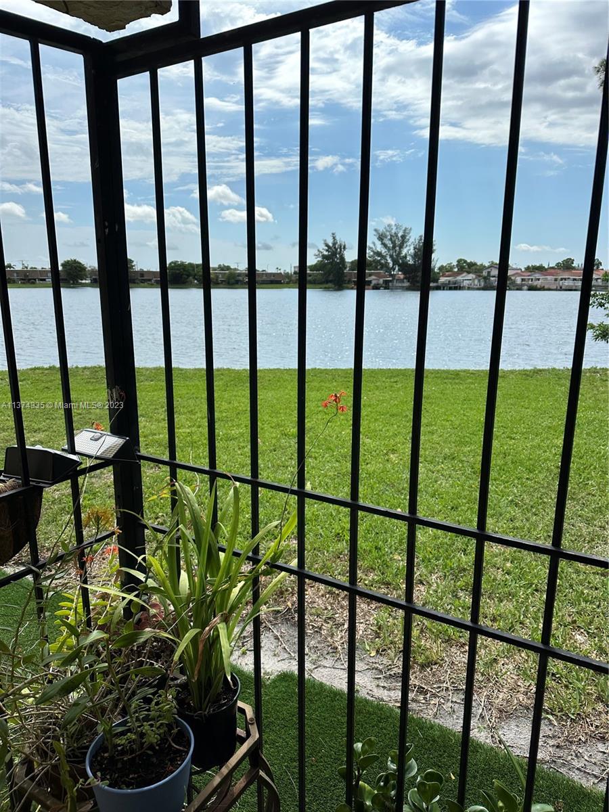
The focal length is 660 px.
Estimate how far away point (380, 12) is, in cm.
134.6
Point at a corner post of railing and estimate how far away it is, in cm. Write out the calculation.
Position in the image: (113, 296)
Edge pixels: (97, 56), (133, 584)
Size in the image = sqrt((133 - 97)^2 + (584 - 56)^2) = 529 px
Physical size ≈ 143.0 cm
Depth = focal length * physical size / size in the image = 660 * 143.0 / 529 = 178.4 cm
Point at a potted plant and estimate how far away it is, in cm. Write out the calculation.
Position in the image: (210, 609)
Edge pixels: (206, 767), (212, 490)
Size in the image = sqrt((212 - 206)^2 + (767 - 490)^2) = 277 px
Physical size ≈ 64.6 cm
Depth = focal length * physical size / size in the image = 660 * 64.6 / 277 = 153.9 cm
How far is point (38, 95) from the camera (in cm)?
153.9
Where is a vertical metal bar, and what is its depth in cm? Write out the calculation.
Position in the image: (357, 364)
Edge pixels: (352, 801), (369, 11)
Size in the image = sqrt((369 - 352)^2 + (801 - 11)^2) = 790 px
Physical size ≈ 174.5 cm
Depth = focal length * physical size / size in the image = 660 * 174.5 / 790 = 145.8 cm
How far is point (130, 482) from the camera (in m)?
1.896
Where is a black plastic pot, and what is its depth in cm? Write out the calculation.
Position in the image: (214, 731)
Edge pixels: (201, 769), (232, 674)
Size in the image = sqrt((232 - 201)^2 + (769 - 674)^2) = 100 px
Physical size ≈ 22.8 cm
Depth = focal length * physical size / size in the image = 660 * 22.8 / 100 = 150.5 cm
